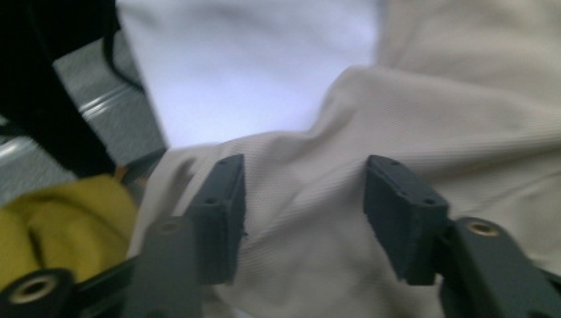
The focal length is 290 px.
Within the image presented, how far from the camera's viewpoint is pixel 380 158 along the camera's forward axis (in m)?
0.10

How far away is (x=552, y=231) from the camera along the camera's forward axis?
0.09 meters

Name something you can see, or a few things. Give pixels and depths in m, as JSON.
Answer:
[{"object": "cloth", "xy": [465, 133], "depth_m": 0.125}]

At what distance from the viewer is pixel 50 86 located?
316 mm

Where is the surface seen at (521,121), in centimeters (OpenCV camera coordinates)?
(9.8, -1.5, 11.6)

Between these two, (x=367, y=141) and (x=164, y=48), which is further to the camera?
(x=164, y=48)

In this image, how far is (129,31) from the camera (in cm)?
24.0

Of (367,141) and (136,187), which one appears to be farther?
(136,187)

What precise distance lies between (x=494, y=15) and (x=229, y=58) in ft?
0.55

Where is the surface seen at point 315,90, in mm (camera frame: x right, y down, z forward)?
(22, -42, 180)

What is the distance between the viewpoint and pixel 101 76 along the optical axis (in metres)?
1.29

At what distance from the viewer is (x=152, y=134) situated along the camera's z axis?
1096mm

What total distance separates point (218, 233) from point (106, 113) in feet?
4.34

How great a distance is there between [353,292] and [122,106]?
130.3 cm

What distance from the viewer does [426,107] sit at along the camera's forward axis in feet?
0.45

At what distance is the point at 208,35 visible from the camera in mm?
224

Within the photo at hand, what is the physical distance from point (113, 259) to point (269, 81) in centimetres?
17.9

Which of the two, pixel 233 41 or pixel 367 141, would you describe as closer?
pixel 367 141
